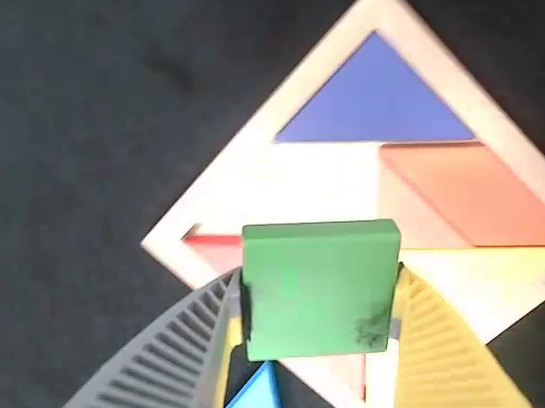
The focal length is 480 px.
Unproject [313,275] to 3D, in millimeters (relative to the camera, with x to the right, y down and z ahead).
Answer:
(10, 17, 116)

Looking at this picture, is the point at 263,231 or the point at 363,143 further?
the point at 363,143

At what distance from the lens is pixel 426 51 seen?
0.148 meters

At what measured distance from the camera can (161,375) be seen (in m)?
0.088

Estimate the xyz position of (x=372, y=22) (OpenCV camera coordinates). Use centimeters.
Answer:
(3.1, -5.5, 14.7)

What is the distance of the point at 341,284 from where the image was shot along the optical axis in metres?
0.117

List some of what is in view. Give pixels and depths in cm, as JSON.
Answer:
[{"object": "tray", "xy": [166, 243], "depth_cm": 18.3}, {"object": "green square", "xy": [319, 263], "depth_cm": 11.4}]

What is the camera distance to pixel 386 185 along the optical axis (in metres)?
0.166

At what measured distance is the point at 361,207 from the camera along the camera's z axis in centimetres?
17.1

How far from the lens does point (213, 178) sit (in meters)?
0.173

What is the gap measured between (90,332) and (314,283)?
0.127 metres

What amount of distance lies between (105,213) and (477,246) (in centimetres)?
13.8

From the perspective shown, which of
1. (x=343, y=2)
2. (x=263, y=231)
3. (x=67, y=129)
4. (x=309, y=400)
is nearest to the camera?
(x=263, y=231)

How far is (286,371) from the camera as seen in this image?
20.1 centimetres

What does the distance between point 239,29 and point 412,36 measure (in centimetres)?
5.5

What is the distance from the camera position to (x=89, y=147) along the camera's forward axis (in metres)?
0.178

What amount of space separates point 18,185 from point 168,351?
124 millimetres

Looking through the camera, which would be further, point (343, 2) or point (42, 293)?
point (42, 293)
